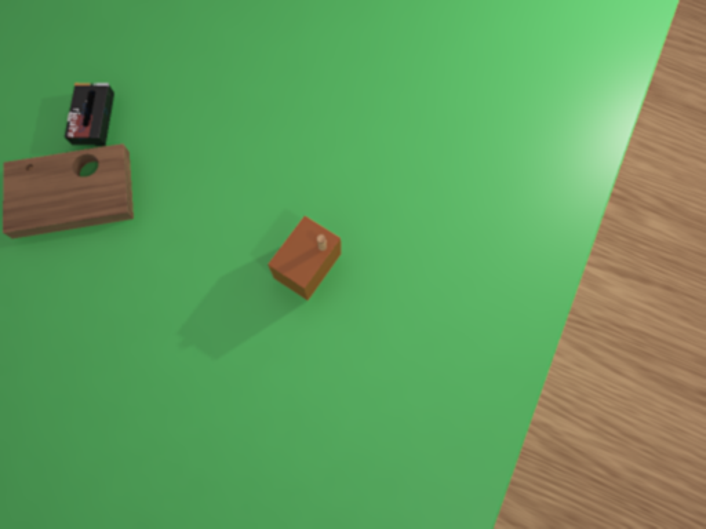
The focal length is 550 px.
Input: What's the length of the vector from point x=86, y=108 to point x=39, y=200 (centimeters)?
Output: 11.9
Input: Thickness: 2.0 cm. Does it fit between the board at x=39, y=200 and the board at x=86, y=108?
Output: No.
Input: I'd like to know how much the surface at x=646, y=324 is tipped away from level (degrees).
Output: 0
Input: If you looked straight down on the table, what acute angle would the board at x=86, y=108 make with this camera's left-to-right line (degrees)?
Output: 89
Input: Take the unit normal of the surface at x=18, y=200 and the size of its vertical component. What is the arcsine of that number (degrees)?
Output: 90
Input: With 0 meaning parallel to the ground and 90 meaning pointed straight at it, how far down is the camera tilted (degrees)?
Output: 72
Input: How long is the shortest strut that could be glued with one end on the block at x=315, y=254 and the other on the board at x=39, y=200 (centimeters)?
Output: 16.9
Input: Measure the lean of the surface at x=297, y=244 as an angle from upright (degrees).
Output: 90
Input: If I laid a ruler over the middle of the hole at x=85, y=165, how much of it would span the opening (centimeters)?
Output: 2.8
